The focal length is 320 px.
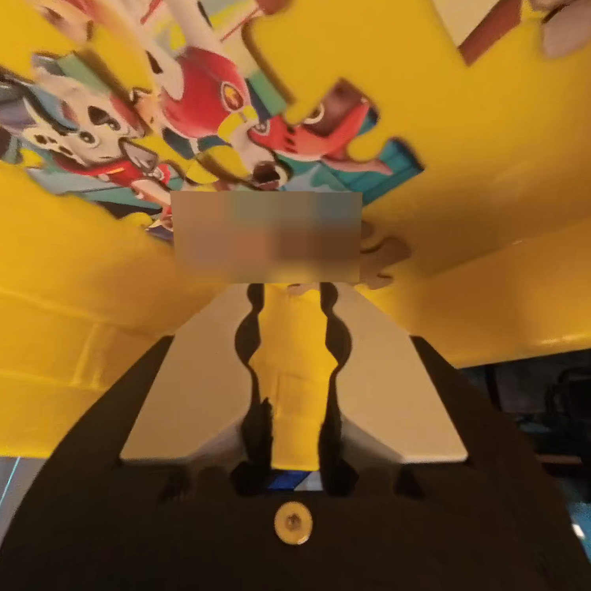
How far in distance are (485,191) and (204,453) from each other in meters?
0.129

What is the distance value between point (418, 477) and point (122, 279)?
0.136m

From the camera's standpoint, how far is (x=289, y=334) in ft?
0.647

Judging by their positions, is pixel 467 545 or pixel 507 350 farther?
pixel 507 350

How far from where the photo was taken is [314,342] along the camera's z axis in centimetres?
20.9

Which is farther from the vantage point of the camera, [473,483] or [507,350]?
[507,350]

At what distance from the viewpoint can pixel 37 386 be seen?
11.4cm

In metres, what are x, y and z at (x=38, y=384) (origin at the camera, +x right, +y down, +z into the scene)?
(-0.093, 0.033, 0.114)

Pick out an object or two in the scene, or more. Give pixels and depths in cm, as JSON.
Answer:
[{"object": "yellow bin", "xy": [41, 296], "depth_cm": 12.1}]

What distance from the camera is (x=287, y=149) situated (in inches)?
4.25

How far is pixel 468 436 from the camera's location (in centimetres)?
6.6

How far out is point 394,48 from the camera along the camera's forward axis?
0.083 m

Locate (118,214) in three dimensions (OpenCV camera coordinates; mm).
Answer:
(-79, -35, 143)

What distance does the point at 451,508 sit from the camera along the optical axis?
0.054 meters

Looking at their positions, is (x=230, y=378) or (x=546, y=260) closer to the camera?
(x=230, y=378)

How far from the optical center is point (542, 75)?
0.285 feet

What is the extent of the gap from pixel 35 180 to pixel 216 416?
12.5cm

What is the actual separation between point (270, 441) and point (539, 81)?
177 millimetres
